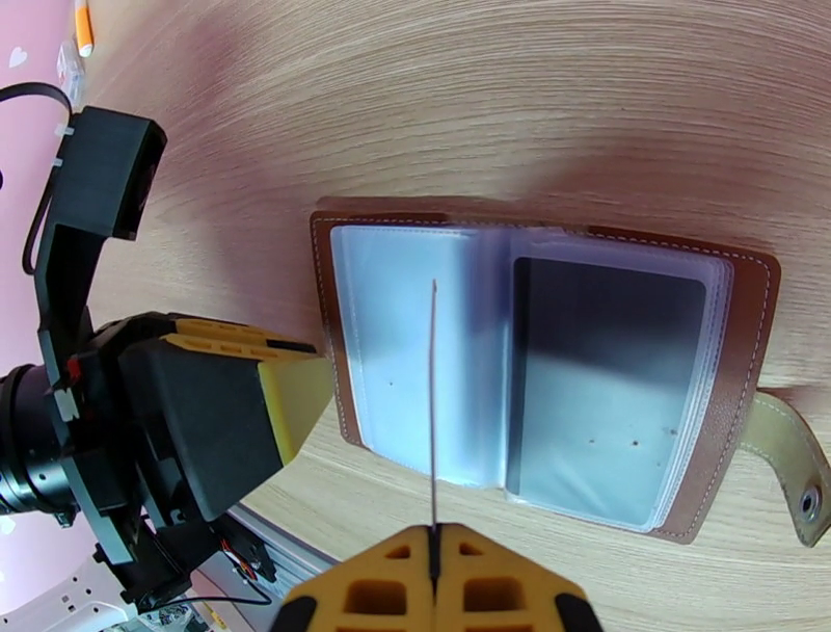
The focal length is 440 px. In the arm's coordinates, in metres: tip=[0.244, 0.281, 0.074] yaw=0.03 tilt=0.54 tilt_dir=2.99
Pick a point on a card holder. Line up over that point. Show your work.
Card holder: pixel (750, 343)
Spot straight below the gripper: (524, 424)
Error right in the image ≈ 0.065 m
Error up in the image ≈ 0.037 m
Image right, in the arm's axes = (cos(yaw), sin(yaw)) = (cos(0.03), sin(0.03)) = (1.000, 0.030)
Image up, in the arm's axes = (-sin(yaw), cos(yaw)) = (-0.030, 1.000)
Move = error right * image right + error up * image up = 0.065 * (1.000, 0.030) + 0.037 * (-0.030, 1.000) = (0.064, 0.039) m
Goal = tip + move = (0.244, 0.281) + (0.064, 0.039) = (0.308, 0.320) m
Length of the move = sqrt(0.064^2 + 0.039^2) = 0.075 m
Lined up before moving (within 0.02 m)? 0.075 >= 0.02, so no
